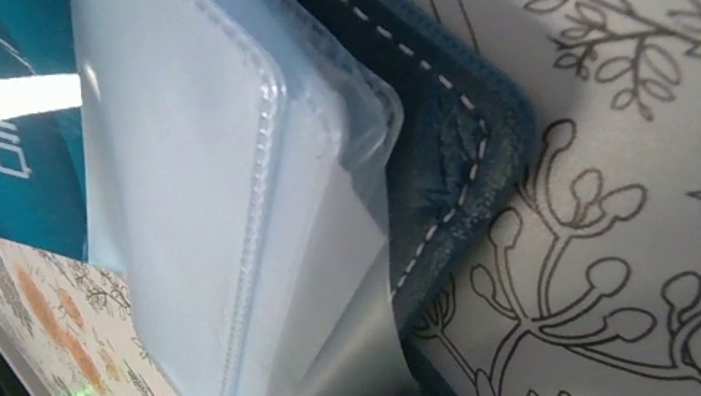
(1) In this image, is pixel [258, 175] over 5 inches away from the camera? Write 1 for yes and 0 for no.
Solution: 0
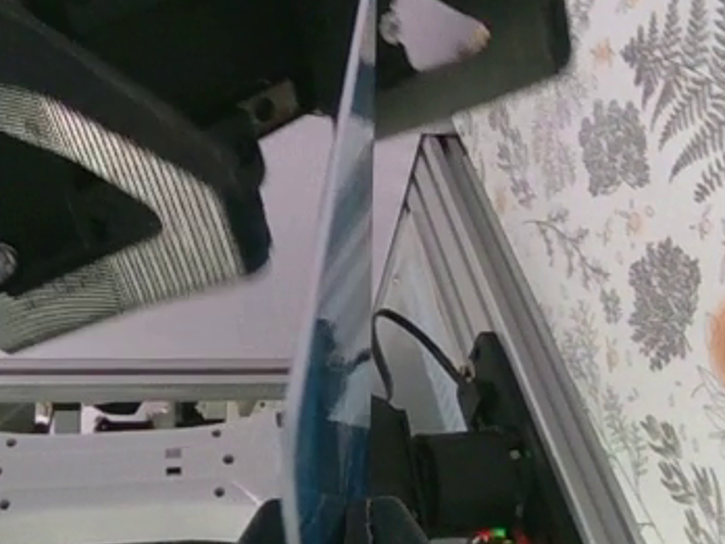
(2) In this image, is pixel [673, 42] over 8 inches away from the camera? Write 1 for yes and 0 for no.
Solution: 1
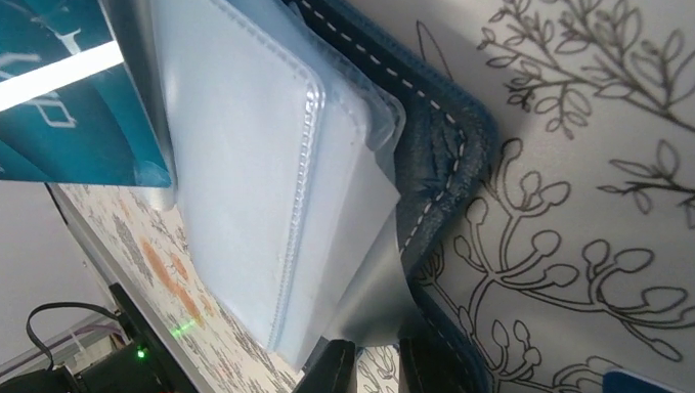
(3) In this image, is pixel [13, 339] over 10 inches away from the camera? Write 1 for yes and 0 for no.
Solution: 1
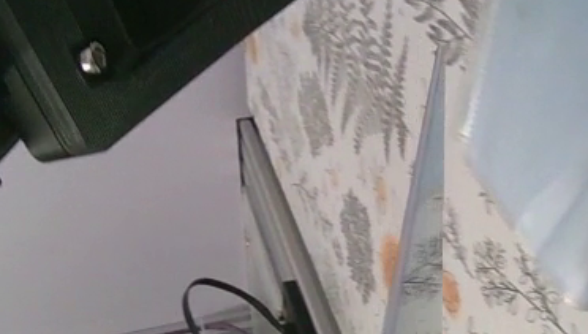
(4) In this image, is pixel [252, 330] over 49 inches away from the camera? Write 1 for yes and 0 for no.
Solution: 0
